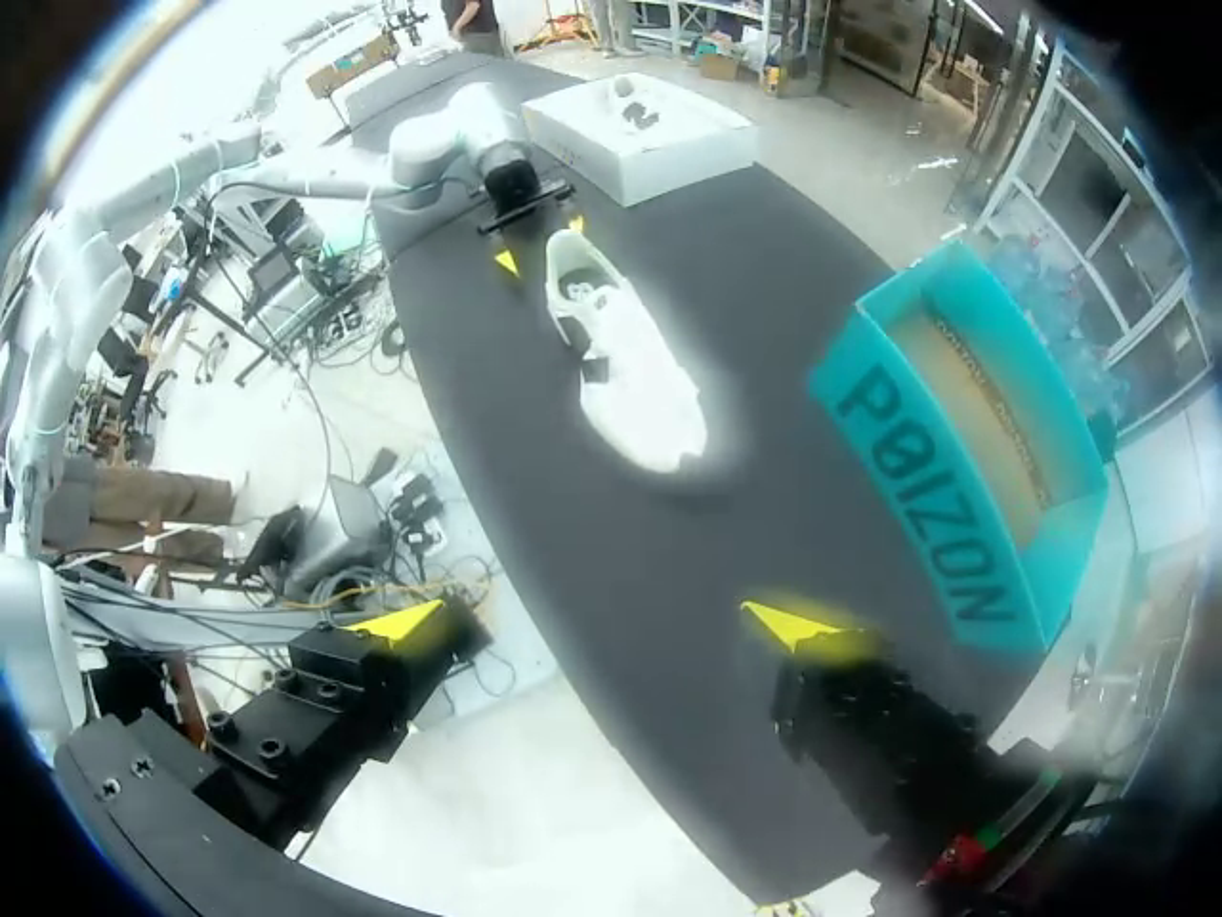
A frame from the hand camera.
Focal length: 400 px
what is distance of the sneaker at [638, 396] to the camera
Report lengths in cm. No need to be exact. Maybe 37 centimeters.
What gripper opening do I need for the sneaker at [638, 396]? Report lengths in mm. Roughly 89 millimeters.
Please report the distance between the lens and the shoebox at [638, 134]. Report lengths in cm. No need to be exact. About 52 centimeters.
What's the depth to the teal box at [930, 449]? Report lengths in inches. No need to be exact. Maybe 11 inches.
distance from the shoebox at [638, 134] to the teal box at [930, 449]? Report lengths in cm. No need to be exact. Just about 64 centimeters.
